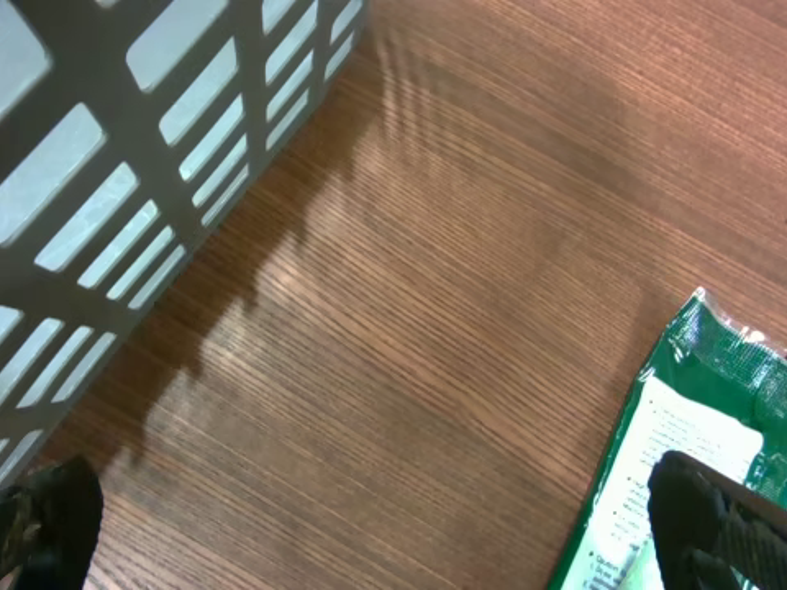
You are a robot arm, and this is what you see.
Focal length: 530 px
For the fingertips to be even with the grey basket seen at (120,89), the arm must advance 1 inch.
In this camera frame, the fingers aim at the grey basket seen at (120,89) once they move up.
